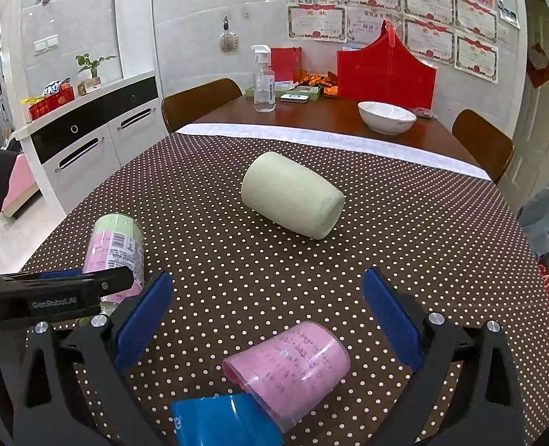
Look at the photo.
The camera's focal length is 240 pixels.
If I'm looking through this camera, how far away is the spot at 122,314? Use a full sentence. The range from the camera to the spot at 122,314 is 7.2 cm.
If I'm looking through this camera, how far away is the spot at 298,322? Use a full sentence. The range from the camera to the spot at 298,322 is 20.5 cm.
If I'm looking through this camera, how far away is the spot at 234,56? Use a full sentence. The range from the camera to the spot at 234,56 is 98.2 cm.
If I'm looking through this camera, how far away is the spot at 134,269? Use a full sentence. The range from the camera to the spot at 134,269 is 19.2 cm.
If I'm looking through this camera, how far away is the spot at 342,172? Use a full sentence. The range from the camera to the spot at 342,172 is 39.3 cm.
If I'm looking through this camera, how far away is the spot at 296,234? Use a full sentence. The range from the camera to the spot at 296,234 is 28.6 cm.
